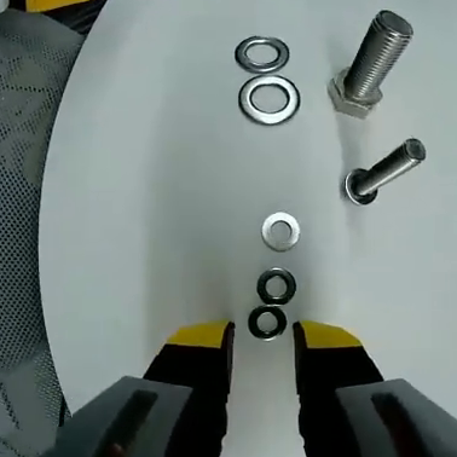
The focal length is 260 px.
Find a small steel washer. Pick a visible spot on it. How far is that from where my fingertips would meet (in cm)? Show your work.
Where the fingertips would meet: pixel (275, 315), depth ≈ 12.8 cm
Small steel washer: pixel (278, 244), depth ≈ 12.8 cm
Ahead = object depth - fingertip depth = 12.8 - 12.8 = 0.0 cm
Right of the fingertips ≈ 0.1 cm
Down from the fingertips ≈ -3.9 cm
Distance = √(ahead² + right² + down²) = √(0.0² + 0.1² + (-3.9)²) = 3.9 cm
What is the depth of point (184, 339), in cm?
8.7
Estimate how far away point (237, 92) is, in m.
0.14
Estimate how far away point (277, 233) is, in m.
0.13
